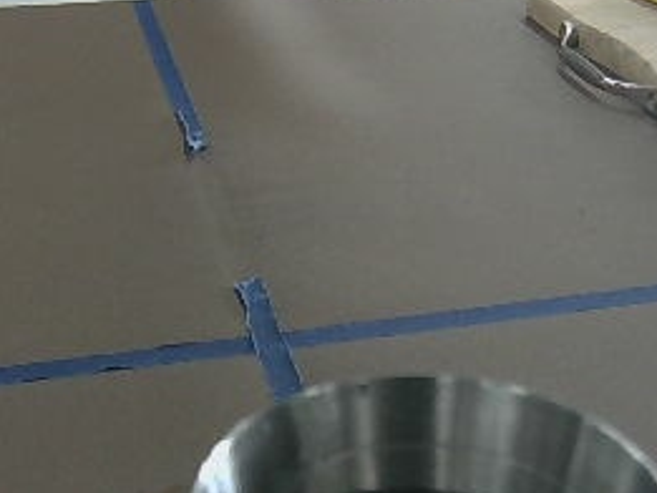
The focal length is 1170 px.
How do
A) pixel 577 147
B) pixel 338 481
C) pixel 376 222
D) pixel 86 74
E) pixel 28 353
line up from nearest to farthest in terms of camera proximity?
pixel 338 481 → pixel 28 353 → pixel 376 222 → pixel 577 147 → pixel 86 74

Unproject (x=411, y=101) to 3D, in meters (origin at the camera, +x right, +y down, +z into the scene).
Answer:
(0.039, -0.068, 0.554)

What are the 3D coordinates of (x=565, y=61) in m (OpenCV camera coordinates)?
(0.119, -0.093, 0.592)

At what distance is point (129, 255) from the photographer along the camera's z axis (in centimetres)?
41.5

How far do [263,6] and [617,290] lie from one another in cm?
36.5

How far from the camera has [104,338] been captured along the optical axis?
365 mm

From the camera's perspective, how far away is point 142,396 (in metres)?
0.337

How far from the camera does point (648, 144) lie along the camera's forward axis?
50.7 cm

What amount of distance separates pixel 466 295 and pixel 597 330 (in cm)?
4.5

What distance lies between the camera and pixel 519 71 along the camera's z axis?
0.596 meters

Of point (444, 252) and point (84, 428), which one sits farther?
point (444, 252)

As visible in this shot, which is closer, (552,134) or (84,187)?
(84,187)

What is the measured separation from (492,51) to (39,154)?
25.4cm

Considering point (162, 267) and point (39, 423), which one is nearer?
point (39, 423)

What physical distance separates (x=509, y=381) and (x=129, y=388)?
11.1 centimetres

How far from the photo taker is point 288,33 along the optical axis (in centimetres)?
65.1

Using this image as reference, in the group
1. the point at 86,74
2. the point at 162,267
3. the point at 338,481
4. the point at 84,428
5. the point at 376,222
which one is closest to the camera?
the point at 338,481

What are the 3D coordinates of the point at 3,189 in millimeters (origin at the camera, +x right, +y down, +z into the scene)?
(-128, -22, 466)

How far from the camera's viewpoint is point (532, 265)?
1.337ft

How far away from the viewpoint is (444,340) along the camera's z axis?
363 mm

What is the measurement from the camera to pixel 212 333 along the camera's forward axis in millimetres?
368

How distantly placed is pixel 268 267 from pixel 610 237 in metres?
0.126

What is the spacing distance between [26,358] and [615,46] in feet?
1.157
